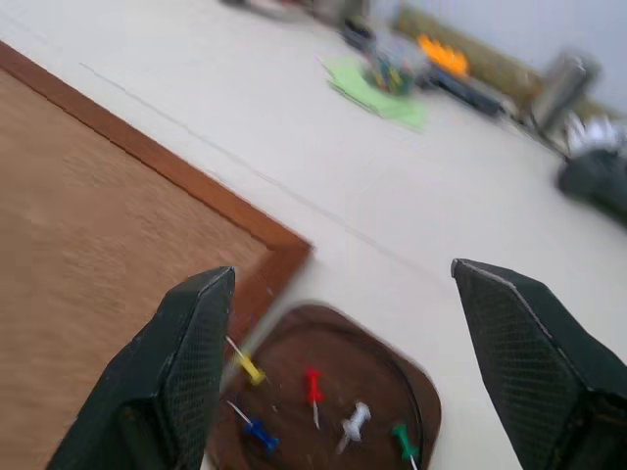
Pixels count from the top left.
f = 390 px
Of the two, the spot at (518,350) and the tray at (415,377), the one nearest the camera is the spot at (518,350).
Judging by eye, the spot at (355,434) is 153 millimeters from the camera.
Behind the spot at (448,433), at a greater camera distance, sits the spot at (392,59), by 225 millimeters.
The z-distance from the camera to the spot at (589,382) is 57 millimeters.
The vector from the spot at (309,190) to the tray at (415,377) has a length of 133 millimeters.
